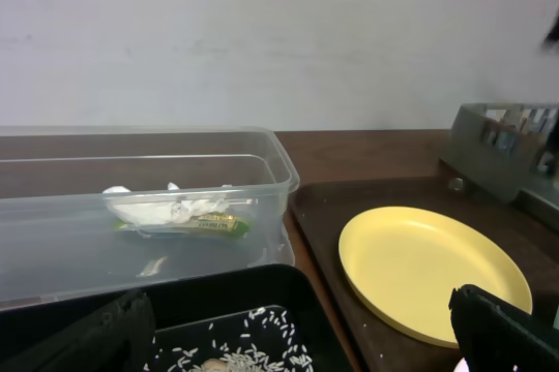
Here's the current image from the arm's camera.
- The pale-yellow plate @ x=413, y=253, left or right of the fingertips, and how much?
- Roughly 12 centimetres right for the pale-yellow plate.
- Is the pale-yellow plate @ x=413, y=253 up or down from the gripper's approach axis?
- The gripper should go down.
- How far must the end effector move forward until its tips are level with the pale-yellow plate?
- Still 23 centimetres.
